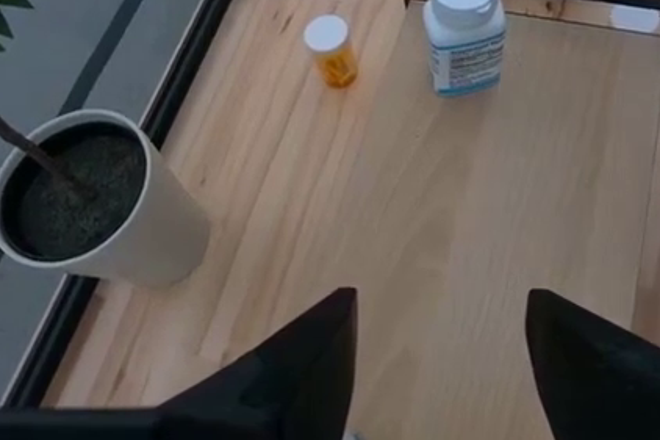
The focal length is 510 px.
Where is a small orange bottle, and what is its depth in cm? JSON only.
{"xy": [326, 36], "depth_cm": 50.0}
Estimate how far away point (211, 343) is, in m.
0.472
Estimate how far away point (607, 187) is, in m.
0.329
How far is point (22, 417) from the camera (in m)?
0.036
